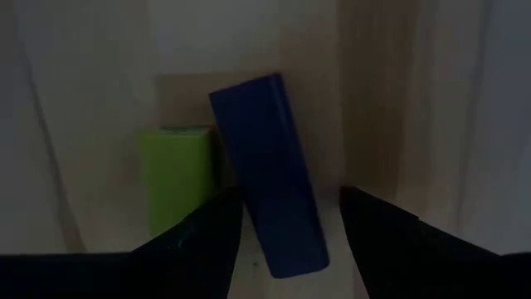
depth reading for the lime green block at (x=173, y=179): 4 inches
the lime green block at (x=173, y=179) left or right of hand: left
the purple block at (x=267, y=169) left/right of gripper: left
